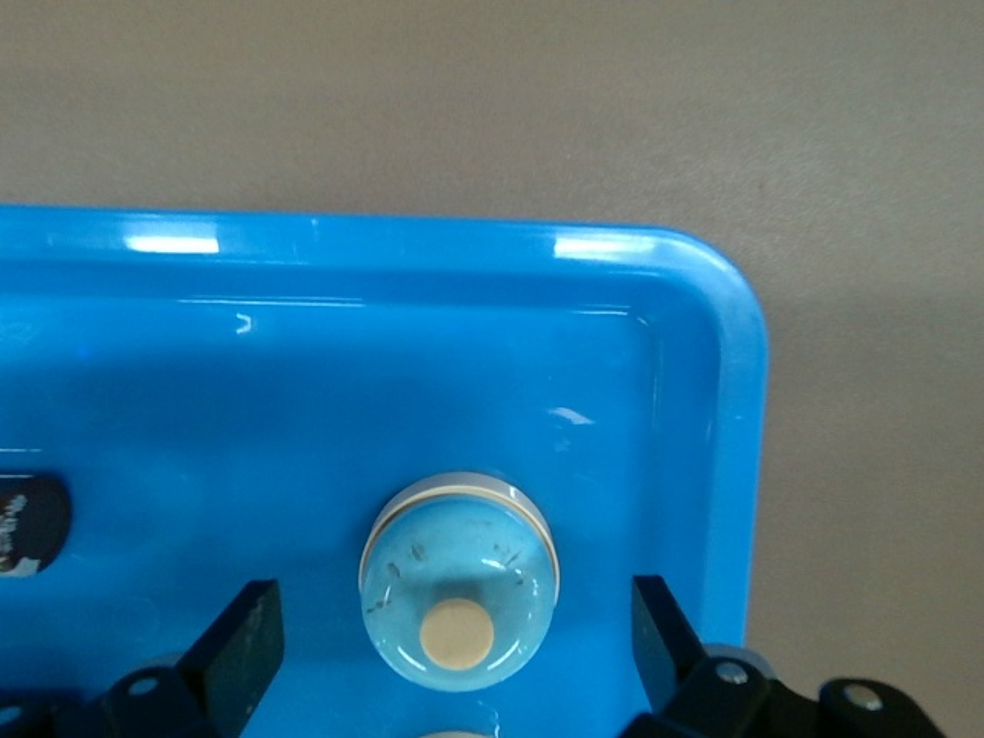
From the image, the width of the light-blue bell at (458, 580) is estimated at 61 millimeters.
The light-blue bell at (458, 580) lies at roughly 166 millimeters from the camera.
